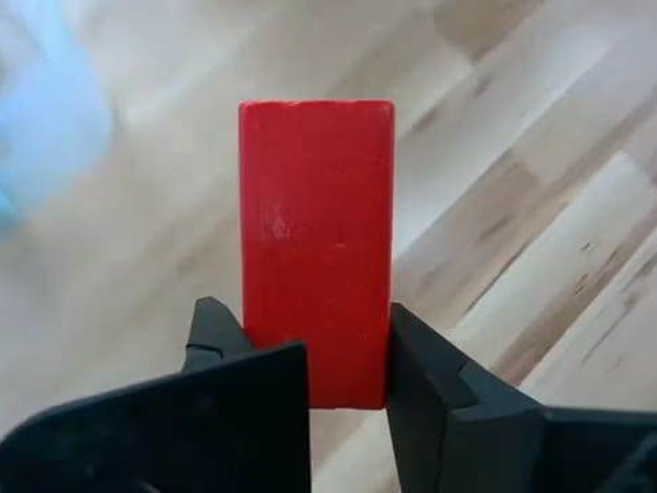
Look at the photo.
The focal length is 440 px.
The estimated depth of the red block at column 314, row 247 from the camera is 8 cm.
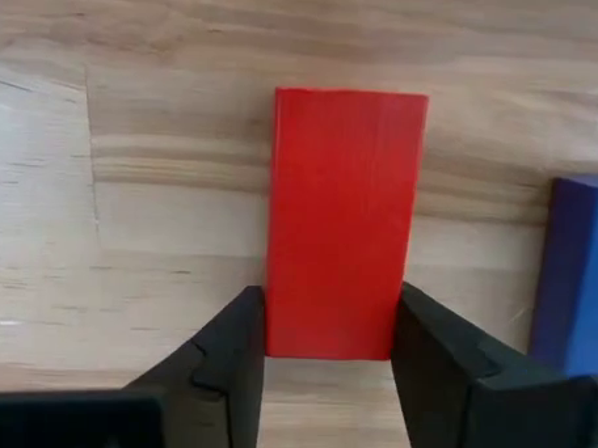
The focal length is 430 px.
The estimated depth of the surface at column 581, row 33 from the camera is 10 cm.
